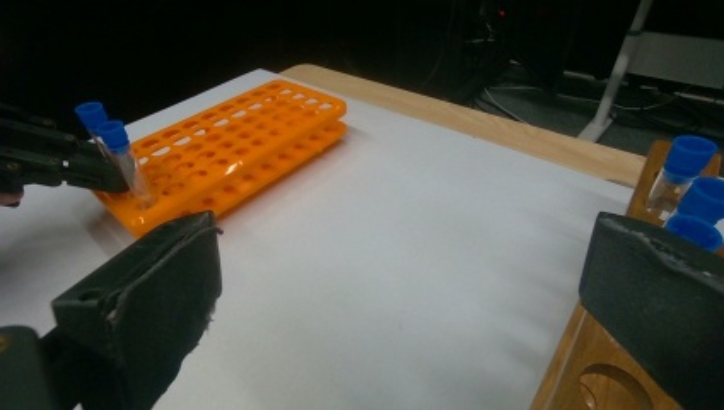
> Now find how far the point at x=306, y=277 is from the point at x=566, y=52. (in centimetres) Reply in plain English.
Straight-line distance, the point at x=566, y=52 to the point at x=306, y=277: 156.9 cm.
> In terms of distance from the camera, by what margin does the point at x=566, y=52 exceed the point at x=139, y=390 in centimetres? Reply in plain English.
The depth of the point at x=566, y=52 minus the depth of the point at x=139, y=390 comes out to 137.7 cm.
> Would you say the point at x=369, y=40 or the point at x=144, y=147 is farther from the camera? Reply in plain English.
Checking the point at x=369, y=40 against the point at x=144, y=147, the farther from the camera turns out to be the point at x=369, y=40.
